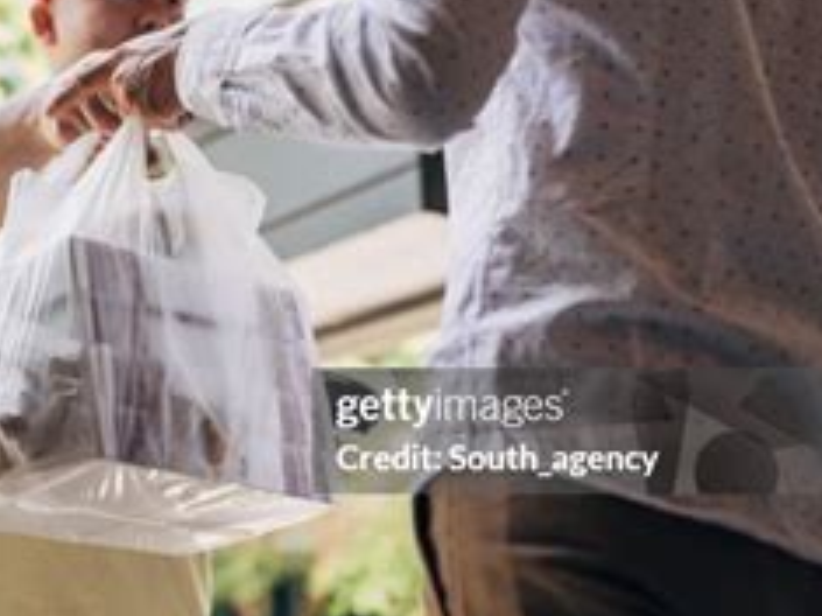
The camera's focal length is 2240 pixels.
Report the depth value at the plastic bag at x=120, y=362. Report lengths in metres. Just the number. 2.11
